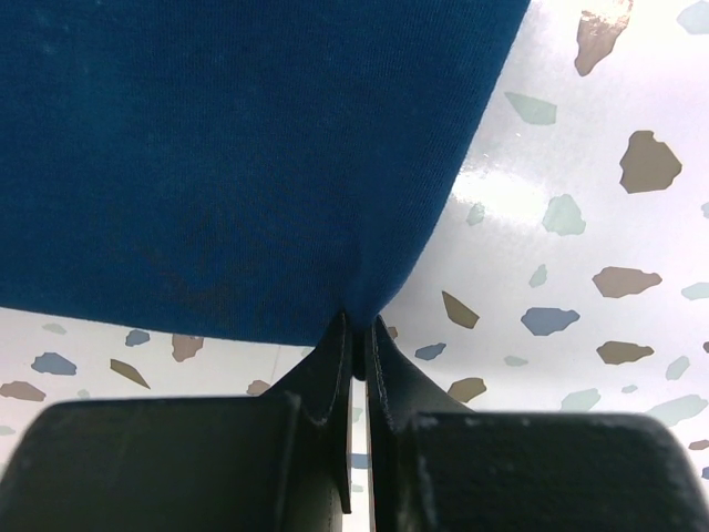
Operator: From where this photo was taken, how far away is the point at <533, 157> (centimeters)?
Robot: 12.0
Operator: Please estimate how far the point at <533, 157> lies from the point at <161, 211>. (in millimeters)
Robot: 108
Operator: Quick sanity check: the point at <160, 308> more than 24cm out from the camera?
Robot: No.
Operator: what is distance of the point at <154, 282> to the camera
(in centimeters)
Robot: 14.1
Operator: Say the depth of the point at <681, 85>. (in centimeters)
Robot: 10.8
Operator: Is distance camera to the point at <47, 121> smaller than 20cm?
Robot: Yes.
